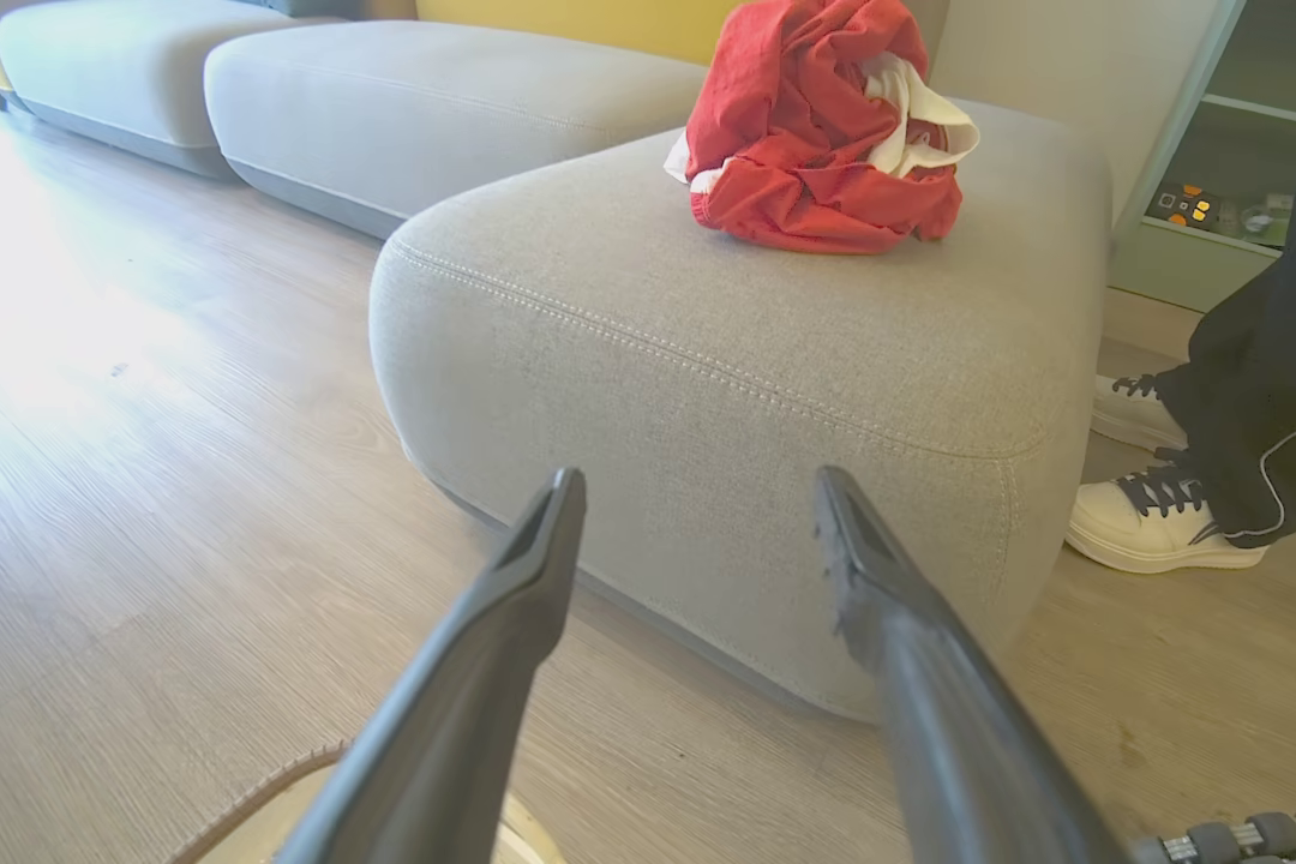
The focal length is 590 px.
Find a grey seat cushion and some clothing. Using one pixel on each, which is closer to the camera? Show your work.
Grey seat cushion: at (381, 115), depth ≈ 90.9 cm
Clothing: at (823, 142), depth ≈ 41.0 cm
Compare the depths: 41.0 < 90.9
Closer: clothing
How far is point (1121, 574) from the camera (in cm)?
71.7
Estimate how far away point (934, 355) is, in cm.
34.6
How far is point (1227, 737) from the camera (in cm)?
54.9
